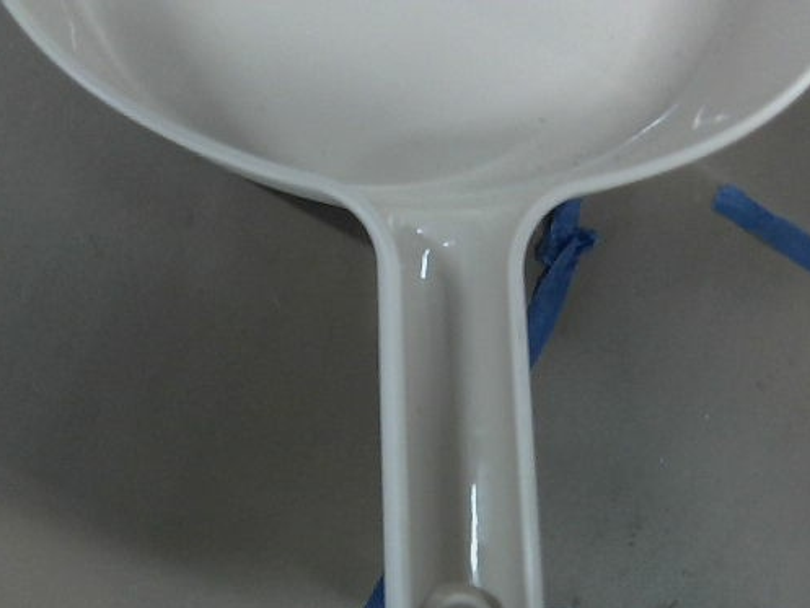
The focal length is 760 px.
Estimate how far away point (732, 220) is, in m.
0.234
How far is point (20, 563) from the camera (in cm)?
21.7
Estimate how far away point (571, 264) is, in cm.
22.9
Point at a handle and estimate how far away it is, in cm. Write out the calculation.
Location: (460, 514)
Endpoints: (385, 499), (535, 494)
Apparent size = sqrt((535 - 385)^2 + (499 - 494)^2) = 150 px
Real size: about 2.9 cm
Depth = focal length * real size / apparent size = 760 * 2.9 / 150 = 14.7 cm
